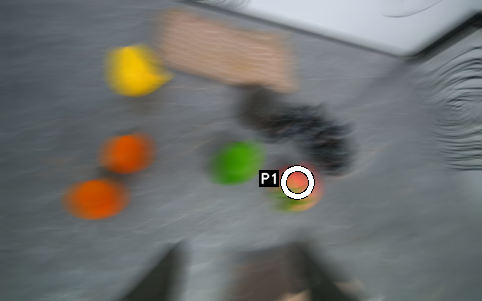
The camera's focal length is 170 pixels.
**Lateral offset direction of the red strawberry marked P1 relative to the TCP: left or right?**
right

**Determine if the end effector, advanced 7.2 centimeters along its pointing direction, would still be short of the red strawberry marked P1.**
yes

